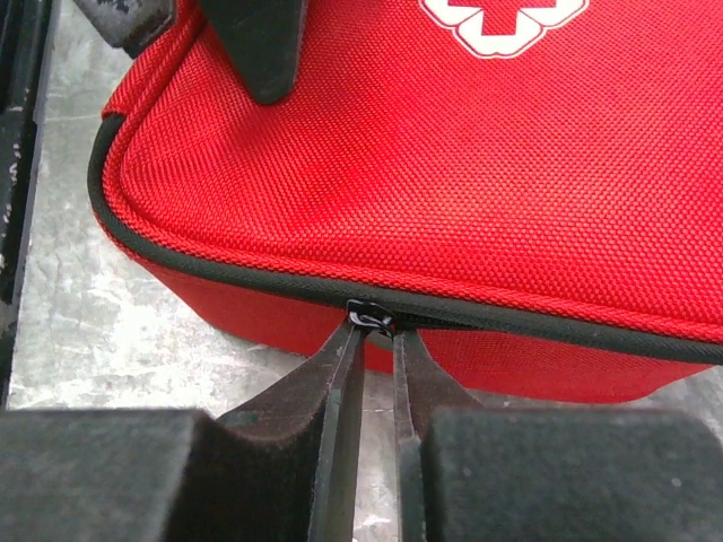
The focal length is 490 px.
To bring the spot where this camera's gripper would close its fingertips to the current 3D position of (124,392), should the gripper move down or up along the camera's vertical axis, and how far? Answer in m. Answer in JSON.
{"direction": "down", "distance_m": 0.033}

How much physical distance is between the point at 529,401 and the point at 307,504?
0.558ft

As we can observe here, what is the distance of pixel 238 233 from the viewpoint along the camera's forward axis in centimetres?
13.8

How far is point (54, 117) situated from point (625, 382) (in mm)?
305

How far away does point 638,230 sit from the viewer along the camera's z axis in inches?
4.73

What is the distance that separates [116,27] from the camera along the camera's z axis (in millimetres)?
92

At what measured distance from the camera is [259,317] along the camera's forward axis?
17.4 centimetres

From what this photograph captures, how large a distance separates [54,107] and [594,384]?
0.992 ft

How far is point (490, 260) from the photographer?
12.4 cm

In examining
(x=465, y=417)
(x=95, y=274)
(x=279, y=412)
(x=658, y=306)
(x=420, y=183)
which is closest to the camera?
(x=465, y=417)

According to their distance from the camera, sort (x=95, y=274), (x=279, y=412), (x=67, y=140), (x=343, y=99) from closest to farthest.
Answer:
(x=279, y=412), (x=343, y=99), (x=95, y=274), (x=67, y=140)

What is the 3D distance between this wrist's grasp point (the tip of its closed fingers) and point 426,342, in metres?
0.016

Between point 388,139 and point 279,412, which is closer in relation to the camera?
point 279,412

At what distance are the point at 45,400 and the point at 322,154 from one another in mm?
162

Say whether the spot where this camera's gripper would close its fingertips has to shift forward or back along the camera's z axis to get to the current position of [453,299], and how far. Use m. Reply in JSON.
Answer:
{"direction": "back", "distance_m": 0.025}

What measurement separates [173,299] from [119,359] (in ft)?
0.109

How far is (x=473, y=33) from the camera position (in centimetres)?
16.9

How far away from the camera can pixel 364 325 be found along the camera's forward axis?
0.431ft

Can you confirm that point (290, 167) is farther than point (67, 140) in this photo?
No

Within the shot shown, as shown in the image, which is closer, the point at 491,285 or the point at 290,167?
the point at 491,285

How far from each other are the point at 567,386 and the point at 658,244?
0.079m

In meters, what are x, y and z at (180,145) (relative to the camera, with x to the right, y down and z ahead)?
(-0.056, -0.039, 0.157)

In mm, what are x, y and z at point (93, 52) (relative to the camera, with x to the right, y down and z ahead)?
(-155, -127, 293)

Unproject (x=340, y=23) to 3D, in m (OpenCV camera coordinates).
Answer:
(-0.007, -0.091, 0.180)

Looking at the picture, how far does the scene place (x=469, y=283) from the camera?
12.5 centimetres

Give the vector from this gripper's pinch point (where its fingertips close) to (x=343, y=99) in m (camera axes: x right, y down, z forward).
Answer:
(-0.011, -0.075, 0.013)

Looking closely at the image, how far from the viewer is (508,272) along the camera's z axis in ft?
0.402
